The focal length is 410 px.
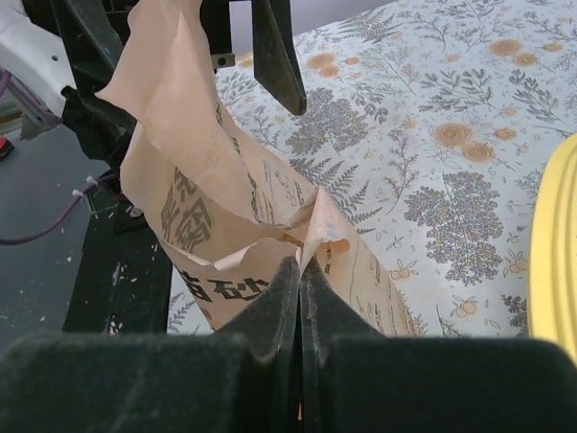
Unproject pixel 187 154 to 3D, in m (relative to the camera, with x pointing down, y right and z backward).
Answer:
(-0.020, -0.033, -0.135)

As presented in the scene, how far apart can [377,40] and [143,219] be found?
1.453ft

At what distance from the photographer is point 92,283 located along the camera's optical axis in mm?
475

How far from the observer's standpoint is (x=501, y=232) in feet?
1.17

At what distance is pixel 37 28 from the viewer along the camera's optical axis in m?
0.44

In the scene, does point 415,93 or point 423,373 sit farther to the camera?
point 415,93

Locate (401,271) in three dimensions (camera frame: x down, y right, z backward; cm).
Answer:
(4.9, 10.1, -36.3)

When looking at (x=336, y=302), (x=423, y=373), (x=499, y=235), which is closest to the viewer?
(x=423, y=373)

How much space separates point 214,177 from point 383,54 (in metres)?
0.54

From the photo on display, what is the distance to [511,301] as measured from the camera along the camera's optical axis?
1.035 feet

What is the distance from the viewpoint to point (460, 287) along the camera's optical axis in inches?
13.26

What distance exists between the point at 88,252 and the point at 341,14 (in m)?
0.60

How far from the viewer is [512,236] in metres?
0.35

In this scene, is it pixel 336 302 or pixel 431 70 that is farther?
pixel 431 70

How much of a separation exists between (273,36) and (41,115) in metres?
0.72

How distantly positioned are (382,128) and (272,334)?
1.480 ft

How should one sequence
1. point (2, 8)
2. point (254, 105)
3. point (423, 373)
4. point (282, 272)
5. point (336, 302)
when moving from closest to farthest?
point (423, 373) → point (336, 302) → point (282, 272) → point (2, 8) → point (254, 105)

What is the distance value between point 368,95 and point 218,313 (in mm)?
441

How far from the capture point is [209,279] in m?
0.17

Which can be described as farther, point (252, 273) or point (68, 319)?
point (68, 319)

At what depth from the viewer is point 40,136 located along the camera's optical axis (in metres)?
0.78

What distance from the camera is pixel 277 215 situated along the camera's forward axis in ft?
0.53

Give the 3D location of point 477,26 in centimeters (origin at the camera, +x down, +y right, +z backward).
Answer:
(-27.6, 27.4, -57.9)
